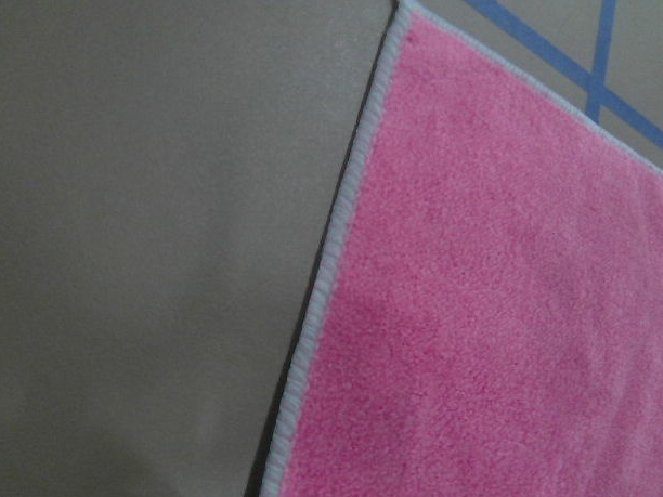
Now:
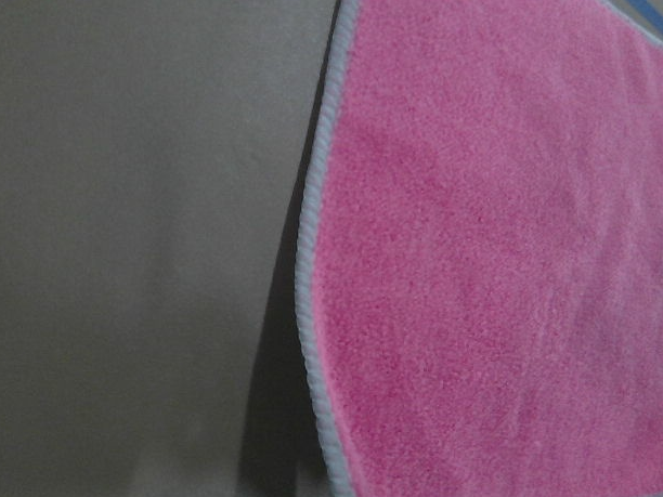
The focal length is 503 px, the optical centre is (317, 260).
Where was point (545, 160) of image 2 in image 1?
[557, 321]
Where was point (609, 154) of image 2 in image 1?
[627, 308]
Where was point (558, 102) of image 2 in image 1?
[573, 258]
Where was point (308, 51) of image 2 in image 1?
[306, 225]
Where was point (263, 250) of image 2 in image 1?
[244, 439]
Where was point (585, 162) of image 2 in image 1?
[601, 319]
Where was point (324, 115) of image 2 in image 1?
[319, 290]
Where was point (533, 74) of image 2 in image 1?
[547, 230]
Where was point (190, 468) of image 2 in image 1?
out of view
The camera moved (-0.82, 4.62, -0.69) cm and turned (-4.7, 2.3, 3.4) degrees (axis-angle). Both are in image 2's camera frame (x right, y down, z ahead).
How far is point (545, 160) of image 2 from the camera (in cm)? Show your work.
In image 1: (557, 321)
Lens distortion: small
Without the rotation = (557, 321) rotated by (4.7, -2.3, -3.4) degrees = (533, 265)
Disparity in y = 265 − 160 = 105 px
Pixels from centre = 265 − 260 = 5 px
Depth = (focal length × move down − pixels from centre × move ahead) ÷ disparity = (503 × 4.62 − 5 × (-0.69)) ÷ 105 = (2323.86 − (-3.45)) ÷ 105 = 2327.31 ÷ 105 = 22.2 cm
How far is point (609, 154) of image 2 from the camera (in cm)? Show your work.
In image 1: (627, 308)
Lens distortion: small
Without the rotation = (627, 308) rotated by (4.7, -2.3, -3.4) degrees = (600, 249)
Disparity in y = 249 − 154 = 95 px
Pixels from centre = 249 − 260 = -11 px
Depth = (focal length × move down − pixels from centre × move ahead) ÷ disparity = (503 × 4.62 − (-11) × (-0.69)) ÷ 95 = (2323.86 − 7.59) ÷ 95 = 2316.27 ÷ 95 = 24.4 cm
